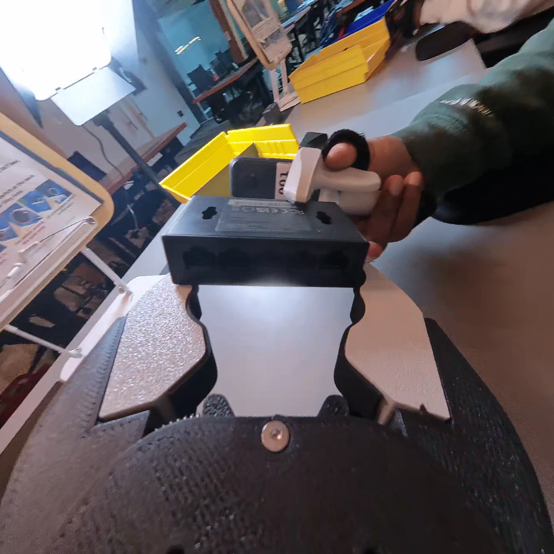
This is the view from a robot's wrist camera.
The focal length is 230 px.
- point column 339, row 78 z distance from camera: 78 centimeters.
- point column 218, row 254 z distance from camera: 9 centimeters.
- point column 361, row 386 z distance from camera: 7 centimeters.
